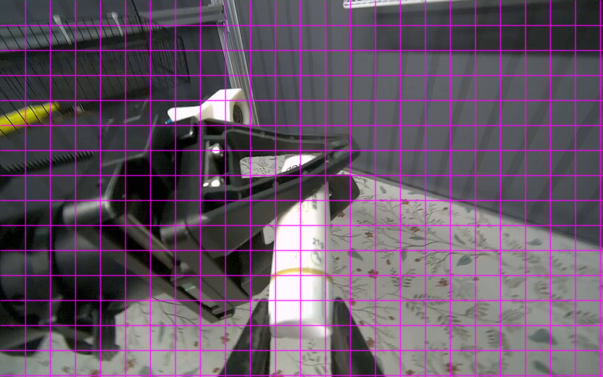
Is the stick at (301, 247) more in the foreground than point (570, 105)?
yes
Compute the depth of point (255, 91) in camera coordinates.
76.0 cm
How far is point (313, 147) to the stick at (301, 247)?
5.0 cm
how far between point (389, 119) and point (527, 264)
34.6 cm
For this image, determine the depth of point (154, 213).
8.9 cm
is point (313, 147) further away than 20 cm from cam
no
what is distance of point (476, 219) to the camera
46.7 cm
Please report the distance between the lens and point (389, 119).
53.6 cm
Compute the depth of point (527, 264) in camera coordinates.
38.9 cm
